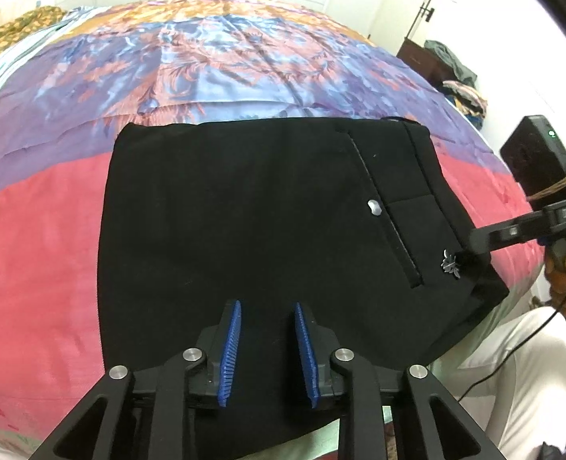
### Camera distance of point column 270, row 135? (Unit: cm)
20.5 cm

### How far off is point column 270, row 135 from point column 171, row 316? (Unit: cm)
16.3 cm

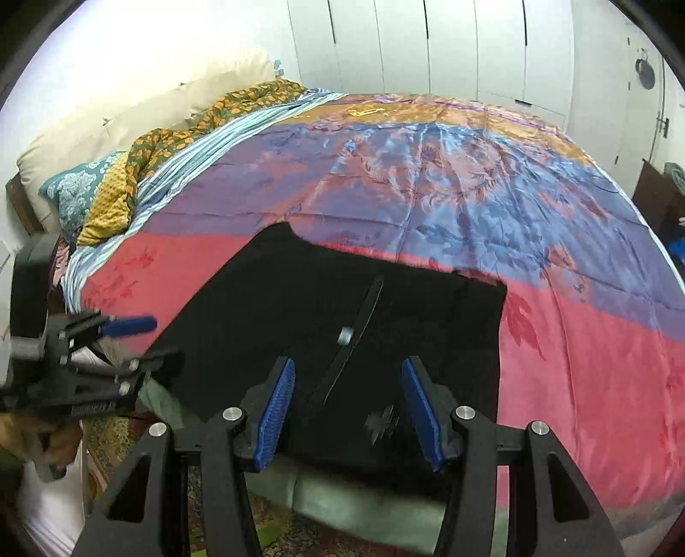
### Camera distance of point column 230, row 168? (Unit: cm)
63.4 cm

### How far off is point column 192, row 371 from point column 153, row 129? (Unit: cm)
122.8 cm

